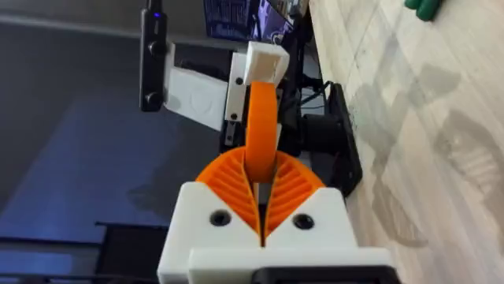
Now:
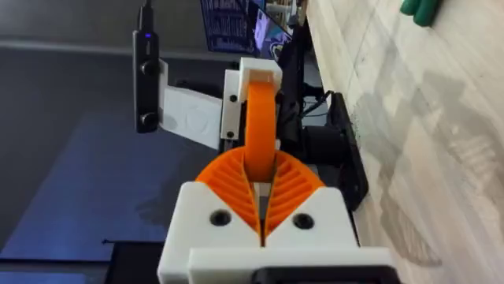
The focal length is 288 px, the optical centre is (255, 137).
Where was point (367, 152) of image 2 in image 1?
[362, 141]
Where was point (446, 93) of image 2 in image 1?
[442, 85]
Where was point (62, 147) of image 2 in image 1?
[55, 127]
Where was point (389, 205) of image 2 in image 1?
[381, 191]
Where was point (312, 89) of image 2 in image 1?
[311, 80]
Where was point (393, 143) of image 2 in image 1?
[388, 132]
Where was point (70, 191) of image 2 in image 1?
[62, 172]
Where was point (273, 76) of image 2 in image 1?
[280, 61]
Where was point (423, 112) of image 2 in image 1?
[419, 103]
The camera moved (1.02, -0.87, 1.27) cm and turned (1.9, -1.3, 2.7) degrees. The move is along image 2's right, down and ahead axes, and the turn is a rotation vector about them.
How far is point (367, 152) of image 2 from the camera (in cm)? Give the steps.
In image 1: (362, 141)
Lens distortion: small
Without the rotation = (362, 141) rotated by (-1.9, 1.3, -2.7) degrees = (370, 145)
Shift in y = 145 - 152 = -7 px, too small to triangulate
Depth by eye ≈ 40.0 cm
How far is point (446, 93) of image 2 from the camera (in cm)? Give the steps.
In image 1: (442, 85)
Lens distortion: small
Without the rotation = (442, 85) rotated by (-1.9, 1.3, -2.7) degrees = (448, 85)
Shift in y = 85 - 93 = -8 px, too small to triangulate
Depth by eye ≈ 24.9 cm
